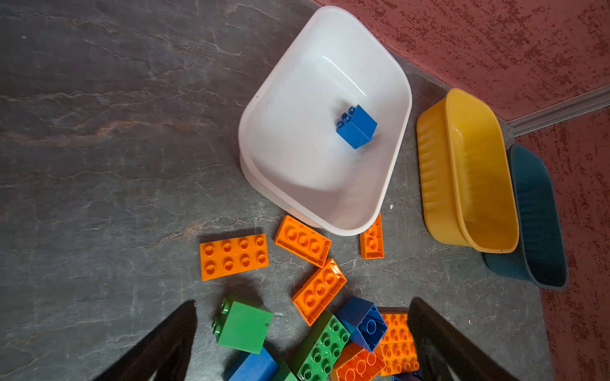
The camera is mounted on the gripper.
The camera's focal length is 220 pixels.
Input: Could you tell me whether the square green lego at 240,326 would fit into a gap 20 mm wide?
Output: No.
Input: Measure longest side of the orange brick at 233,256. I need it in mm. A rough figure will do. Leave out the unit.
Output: 63
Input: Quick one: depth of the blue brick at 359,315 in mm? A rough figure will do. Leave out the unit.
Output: 230
